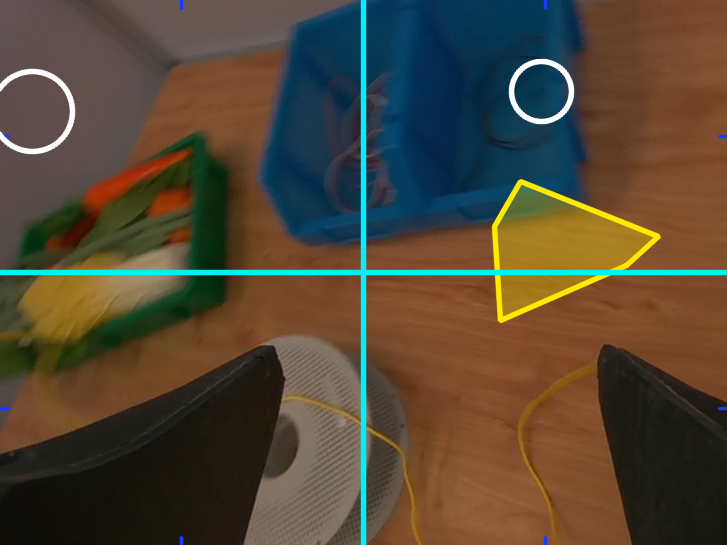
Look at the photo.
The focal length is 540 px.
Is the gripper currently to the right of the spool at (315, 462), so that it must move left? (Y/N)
Y
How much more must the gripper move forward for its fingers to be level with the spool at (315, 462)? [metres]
0.09 metres
